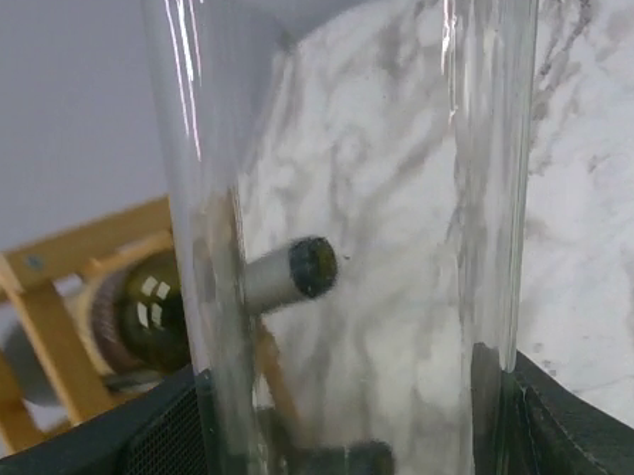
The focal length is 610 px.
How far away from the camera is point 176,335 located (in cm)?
33.6

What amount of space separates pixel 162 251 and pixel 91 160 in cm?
35.4

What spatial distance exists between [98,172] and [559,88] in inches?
18.58

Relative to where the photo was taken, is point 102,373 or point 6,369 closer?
point 102,373

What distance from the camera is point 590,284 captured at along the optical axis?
0.34 metres

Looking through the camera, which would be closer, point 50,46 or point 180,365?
point 180,365

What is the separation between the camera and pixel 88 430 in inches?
3.66

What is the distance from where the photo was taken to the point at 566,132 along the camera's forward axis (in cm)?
40.3

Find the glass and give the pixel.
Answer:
(352, 289)

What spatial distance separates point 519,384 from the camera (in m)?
0.11

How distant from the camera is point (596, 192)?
1.194 ft

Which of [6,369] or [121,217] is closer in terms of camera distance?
[121,217]

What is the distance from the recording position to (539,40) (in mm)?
462

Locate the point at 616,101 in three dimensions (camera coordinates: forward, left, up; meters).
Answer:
(0.384, -0.194, 0.089)

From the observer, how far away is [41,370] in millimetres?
400

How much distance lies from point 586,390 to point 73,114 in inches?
22.30

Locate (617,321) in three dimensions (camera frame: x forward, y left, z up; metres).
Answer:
(0.316, -0.164, -0.045)

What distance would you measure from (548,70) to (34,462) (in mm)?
442
